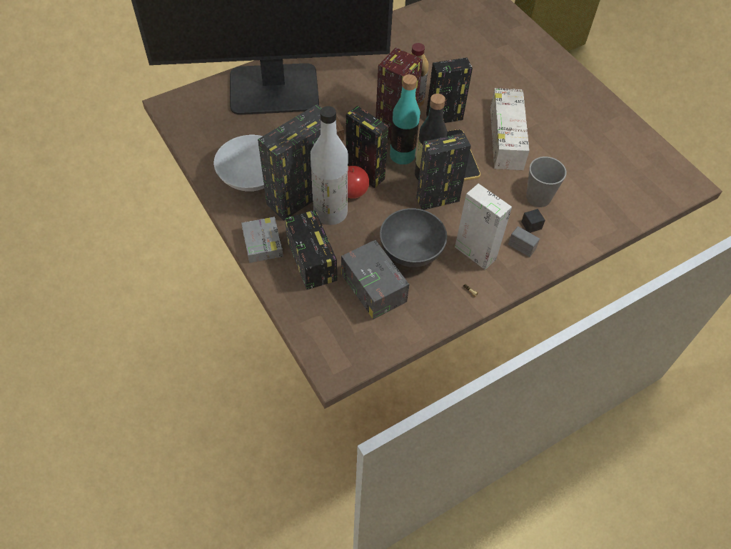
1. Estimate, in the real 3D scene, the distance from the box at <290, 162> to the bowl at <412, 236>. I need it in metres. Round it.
0.3
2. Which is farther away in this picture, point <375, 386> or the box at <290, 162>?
point <375, 386>
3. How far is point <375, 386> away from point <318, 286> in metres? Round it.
0.7
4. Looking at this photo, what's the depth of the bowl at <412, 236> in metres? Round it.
1.6
